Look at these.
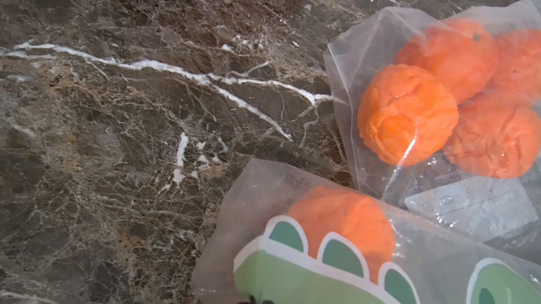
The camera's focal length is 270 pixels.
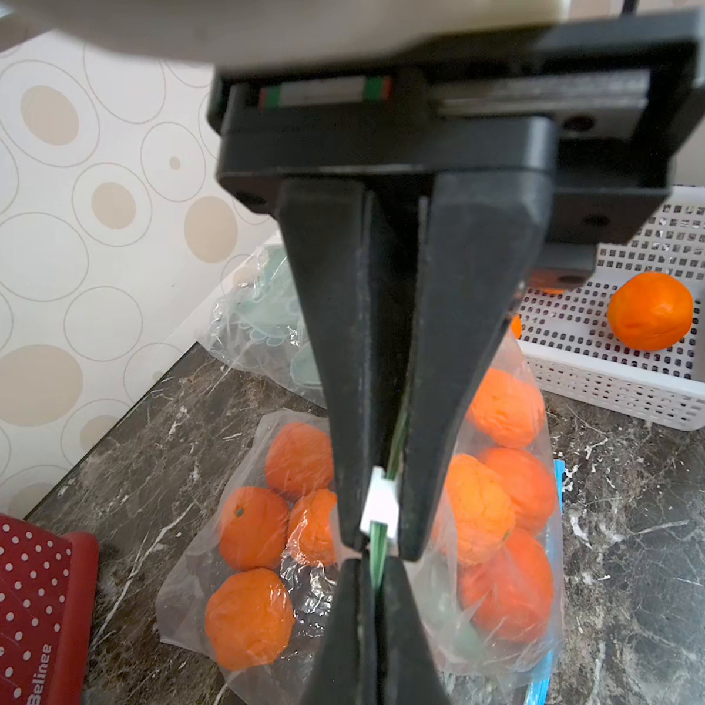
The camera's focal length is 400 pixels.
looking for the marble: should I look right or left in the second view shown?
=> right
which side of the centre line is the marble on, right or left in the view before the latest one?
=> left
